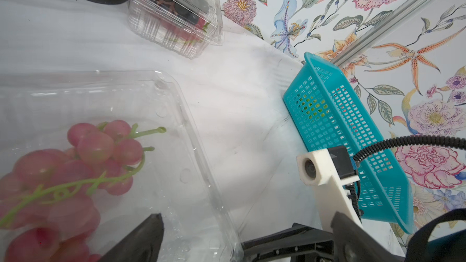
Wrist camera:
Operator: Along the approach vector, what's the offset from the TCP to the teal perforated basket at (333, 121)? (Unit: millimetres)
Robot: Approx. 241 mm.
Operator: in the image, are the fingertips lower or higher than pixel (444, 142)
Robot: The fingertips are lower in the image.
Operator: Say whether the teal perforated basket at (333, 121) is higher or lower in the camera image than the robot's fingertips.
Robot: In the camera image, the teal perforated basket at (333, 121) appears higher than the robot's fingertips.
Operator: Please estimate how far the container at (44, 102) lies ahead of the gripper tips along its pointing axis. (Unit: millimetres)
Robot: About 78 mm along the axis.
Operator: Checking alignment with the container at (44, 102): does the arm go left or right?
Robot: From what I can see, left.
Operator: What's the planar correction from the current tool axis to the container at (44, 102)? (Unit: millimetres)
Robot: You'd move 173 mm left and 37 mm up.
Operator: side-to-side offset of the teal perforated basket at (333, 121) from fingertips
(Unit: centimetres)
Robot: Should be 16.3 cm right.
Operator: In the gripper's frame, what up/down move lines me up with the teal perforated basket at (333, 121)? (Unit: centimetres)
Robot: Move 5.9 cm down.
